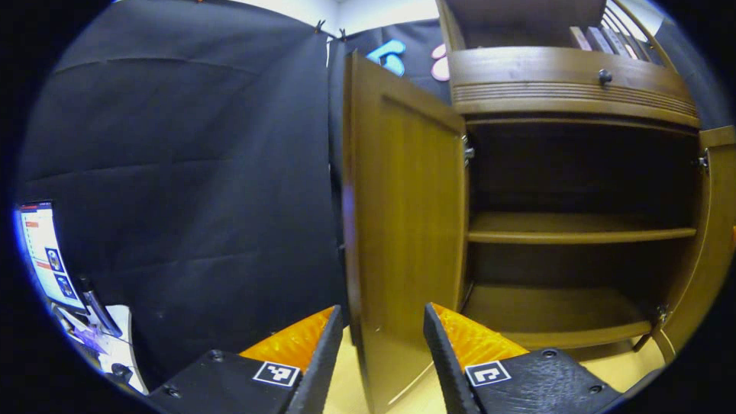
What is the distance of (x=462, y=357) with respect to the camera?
74 millimetres

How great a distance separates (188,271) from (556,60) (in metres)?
1.004

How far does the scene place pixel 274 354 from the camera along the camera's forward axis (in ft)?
0.262

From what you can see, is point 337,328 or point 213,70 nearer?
point 337,328

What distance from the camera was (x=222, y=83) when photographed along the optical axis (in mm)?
553

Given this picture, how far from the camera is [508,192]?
60.5cm

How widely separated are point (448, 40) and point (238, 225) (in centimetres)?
74.7

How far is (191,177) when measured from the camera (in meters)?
0.543

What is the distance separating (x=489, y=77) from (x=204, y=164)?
2.336 feet

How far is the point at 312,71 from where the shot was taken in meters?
0.770

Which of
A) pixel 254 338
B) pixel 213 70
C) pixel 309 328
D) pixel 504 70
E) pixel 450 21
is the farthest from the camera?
pixel 254 338

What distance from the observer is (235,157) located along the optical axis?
63.3cm

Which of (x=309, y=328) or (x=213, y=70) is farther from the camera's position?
(x=213, y=70)

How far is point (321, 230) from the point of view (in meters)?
0.870

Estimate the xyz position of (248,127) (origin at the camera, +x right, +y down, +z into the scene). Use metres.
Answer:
(-0.371, -0.270, 0.647)

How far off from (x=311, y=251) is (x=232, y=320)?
406 mm

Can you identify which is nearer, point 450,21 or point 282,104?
point 450,21

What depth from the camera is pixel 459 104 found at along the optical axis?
0.328m

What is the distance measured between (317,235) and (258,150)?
39.0 centimetres

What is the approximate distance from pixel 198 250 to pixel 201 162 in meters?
0.279

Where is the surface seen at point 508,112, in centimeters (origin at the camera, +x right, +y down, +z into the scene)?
(20.8, -16.2, 29.5)

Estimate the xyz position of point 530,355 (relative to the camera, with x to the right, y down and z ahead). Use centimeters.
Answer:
(5.7, 6.3, 5.8)

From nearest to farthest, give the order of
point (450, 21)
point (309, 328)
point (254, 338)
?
1. point (309, 328)
2. point (450, 21)
3. point (254, 338)
